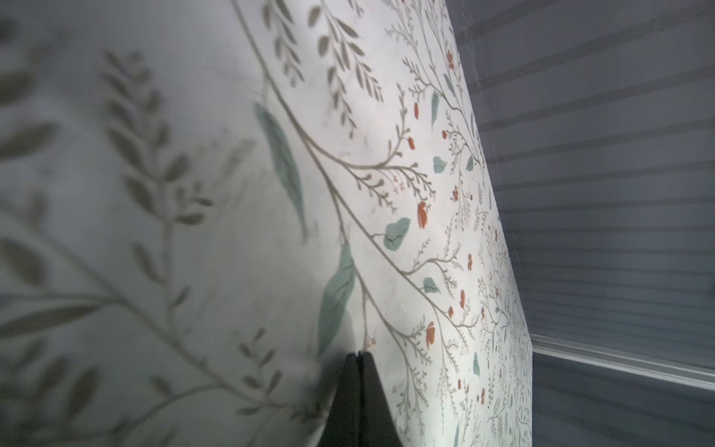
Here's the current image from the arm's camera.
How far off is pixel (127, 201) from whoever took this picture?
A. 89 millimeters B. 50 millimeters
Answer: B
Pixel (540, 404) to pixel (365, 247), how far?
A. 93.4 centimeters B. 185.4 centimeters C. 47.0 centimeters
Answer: A
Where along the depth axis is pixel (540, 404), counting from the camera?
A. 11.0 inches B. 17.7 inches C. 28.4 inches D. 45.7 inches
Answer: C
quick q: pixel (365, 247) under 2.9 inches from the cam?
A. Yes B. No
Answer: B
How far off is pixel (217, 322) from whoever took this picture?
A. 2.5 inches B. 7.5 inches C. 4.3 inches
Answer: A
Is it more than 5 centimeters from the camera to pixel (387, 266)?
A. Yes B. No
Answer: A
